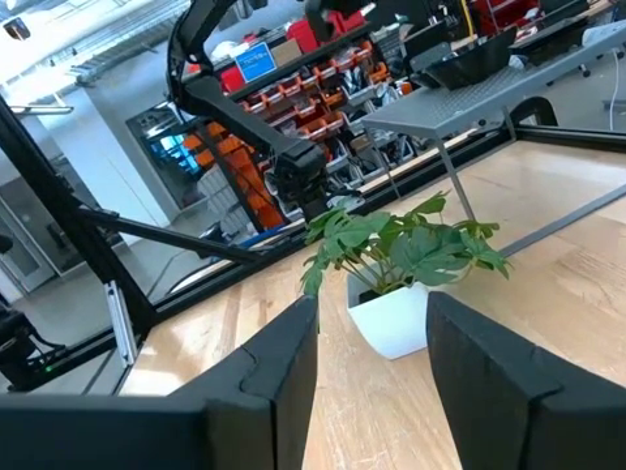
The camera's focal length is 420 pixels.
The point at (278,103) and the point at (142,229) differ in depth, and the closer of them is the point at (142,229).
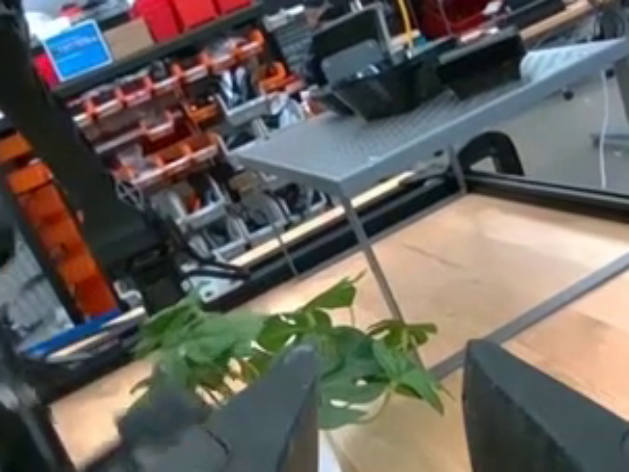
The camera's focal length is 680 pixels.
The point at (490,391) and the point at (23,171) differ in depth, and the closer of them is the point at (490,391).
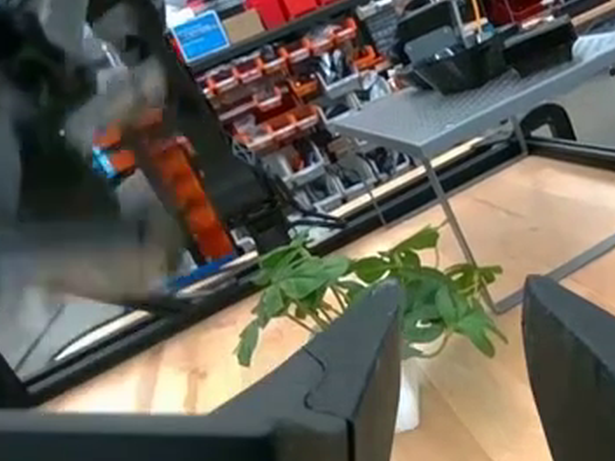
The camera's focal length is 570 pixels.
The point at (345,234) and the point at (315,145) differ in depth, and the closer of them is the point at (345,234).
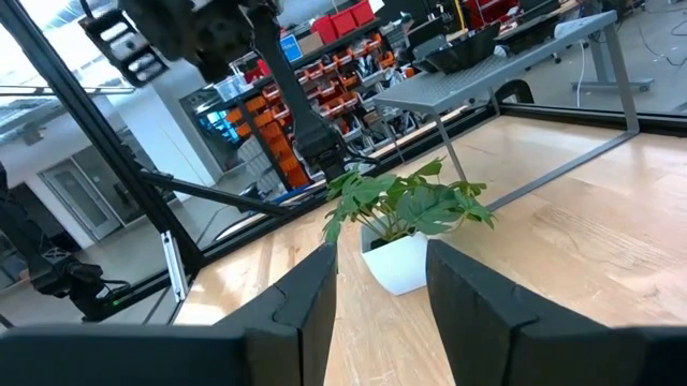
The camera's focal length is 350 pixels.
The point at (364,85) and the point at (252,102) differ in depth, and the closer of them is the point at (364,85).
